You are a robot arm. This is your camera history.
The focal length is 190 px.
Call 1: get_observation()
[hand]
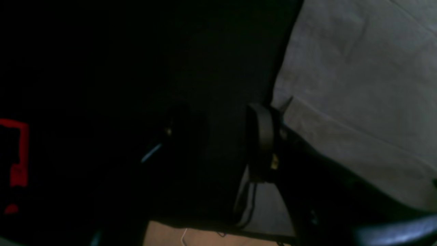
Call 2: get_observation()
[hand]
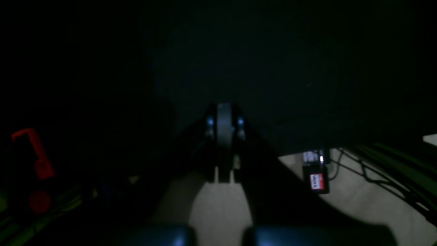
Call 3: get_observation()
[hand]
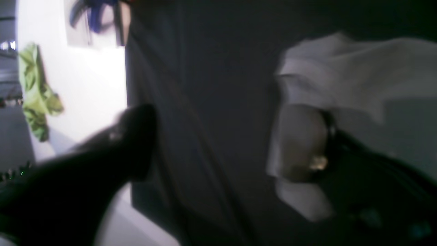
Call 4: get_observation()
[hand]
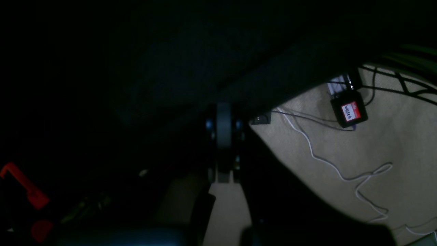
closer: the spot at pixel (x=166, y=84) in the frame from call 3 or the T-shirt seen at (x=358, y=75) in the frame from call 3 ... the T-shirt seen at (x=358, y=75) in the frame from call 3
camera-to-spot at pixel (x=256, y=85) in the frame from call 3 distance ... 26 centimeters
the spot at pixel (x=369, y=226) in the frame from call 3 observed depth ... 23 centimeters
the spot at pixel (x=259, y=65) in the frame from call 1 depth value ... 17 centimeters
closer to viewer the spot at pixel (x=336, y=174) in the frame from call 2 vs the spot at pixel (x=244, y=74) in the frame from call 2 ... the spot at pixel (x=244, y=74) in the frame from call 2
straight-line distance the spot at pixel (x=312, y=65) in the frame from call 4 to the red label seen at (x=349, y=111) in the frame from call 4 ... 78 centimeters
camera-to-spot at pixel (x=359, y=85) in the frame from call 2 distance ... 15 centimeters
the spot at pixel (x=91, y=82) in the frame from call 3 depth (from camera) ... 49 centimeters
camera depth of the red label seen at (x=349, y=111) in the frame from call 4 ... 74 centimeters
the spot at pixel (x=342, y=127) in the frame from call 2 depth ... 16 centimeters
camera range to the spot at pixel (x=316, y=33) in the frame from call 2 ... 15 centimeters
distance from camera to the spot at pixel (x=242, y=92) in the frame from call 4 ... 12 centimeters
